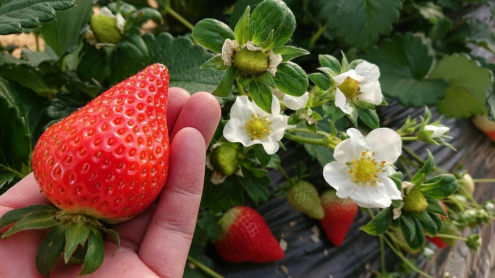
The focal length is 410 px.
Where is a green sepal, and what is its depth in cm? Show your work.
Location: (50, 250)
Endpoints: (41, 273), (61, 224)
Size in the image = sqrt((61 - 41)^2 + (273 - 224)^2) = 53 px
Actual size: about 1.9 cm
Depth = focal length * actual size / size in the image = 410 * 1.9 / 53 = 14.7 cm
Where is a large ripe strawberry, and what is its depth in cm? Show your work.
Location: (246, 237)
Endpoints: (220, 220), (280, 259)
Size in the image = sqrt((280 - 220)^2 + (259 - 220)^2) = 72 px
Actual size: about 4.4 cm
Depth = focal length * actual size / size in the image = 410 * 4.4 / 72 = 25.1 cm
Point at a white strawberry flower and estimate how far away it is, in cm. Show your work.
Location: (366, 167)
Endpoints: (356, 202), (377, 128)
Size in the image = sqrt((377 - 356)^2 + (202 - 128)^2) = 77 px
Actual size: about 3.0 cm
Depth = focal length * actual size / size in the image = 410 * 3.0 / 77 = 16.0 cm
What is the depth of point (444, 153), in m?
0.35
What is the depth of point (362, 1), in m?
0.25
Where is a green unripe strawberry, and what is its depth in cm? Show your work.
Location: (305, 199)
Endpoints: (292, 185), (322, 217)
Size in the image = sqrt((322 - 292)^2 + (217 - 185)^2) = 44 px
Actual size: about 2.8 cm
Depth = focal length * actual size / size in the image = 410 * 2.8 / 44 = 26.1 cm
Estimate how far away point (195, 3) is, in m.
0.34
